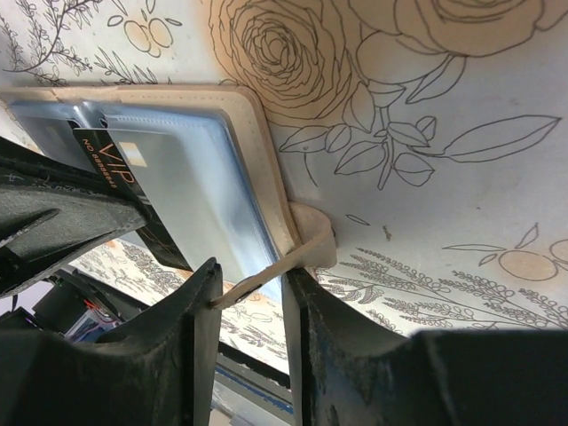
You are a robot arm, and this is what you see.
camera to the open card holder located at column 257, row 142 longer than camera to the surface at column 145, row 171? no
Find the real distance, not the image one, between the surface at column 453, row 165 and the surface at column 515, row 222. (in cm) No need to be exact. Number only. 2
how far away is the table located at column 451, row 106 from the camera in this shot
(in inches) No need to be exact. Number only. 3
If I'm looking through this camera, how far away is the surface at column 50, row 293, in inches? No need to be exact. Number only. 21
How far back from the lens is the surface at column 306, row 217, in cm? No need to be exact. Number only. 13
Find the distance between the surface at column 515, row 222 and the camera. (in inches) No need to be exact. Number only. 3
